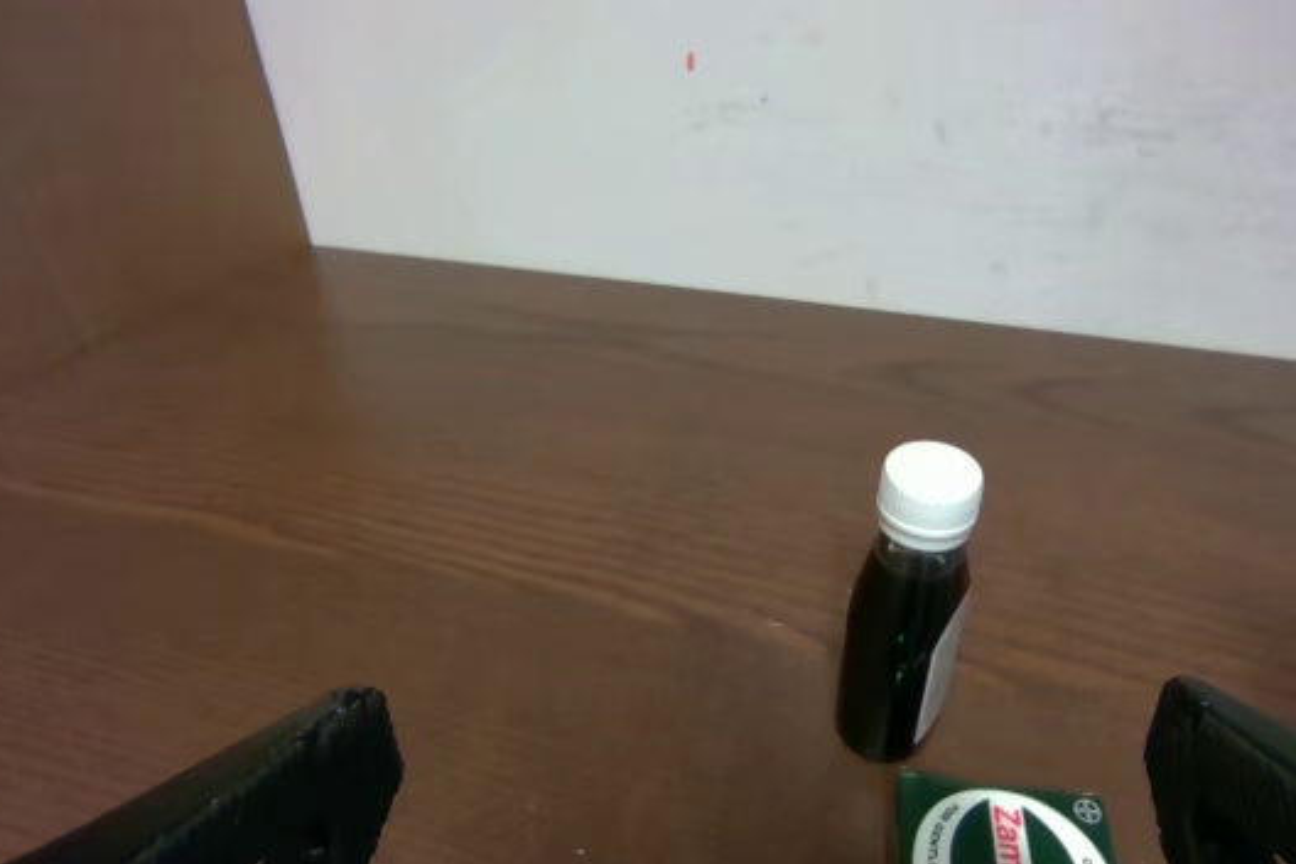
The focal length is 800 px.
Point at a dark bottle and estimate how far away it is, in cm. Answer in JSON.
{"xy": [909, 592], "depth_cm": 24.3}
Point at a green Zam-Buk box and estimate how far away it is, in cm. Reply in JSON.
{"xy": [980, 835], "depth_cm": 22.7}
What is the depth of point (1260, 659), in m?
0.32
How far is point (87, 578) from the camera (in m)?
0.35
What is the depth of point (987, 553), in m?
0.38
